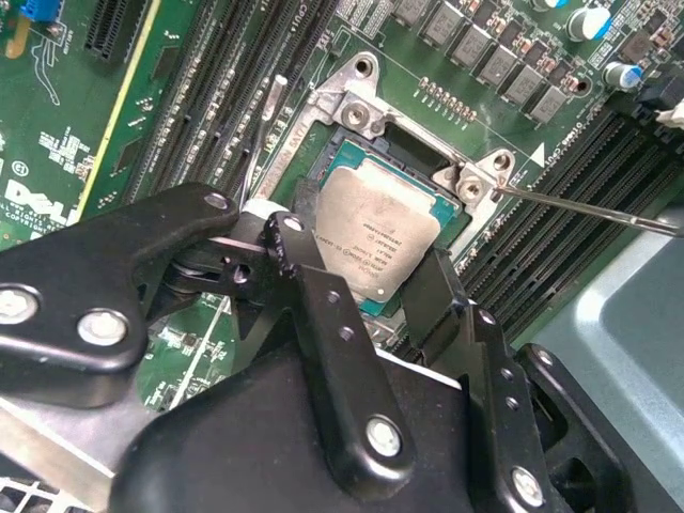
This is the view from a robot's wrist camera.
**At what distance from the camera does the cpu at 389,241 appear?**
145mm

**At what distance from the camera does the spot at 189,206 appear?**
97mm

**At what distance from the camera does the spot at 605,327 appear?**
160mm

**At what distance from the camera does the spot at 324,80 appear?**
132mm

**At what distance from the camera does the spot at 526,252 appear?**
160mm

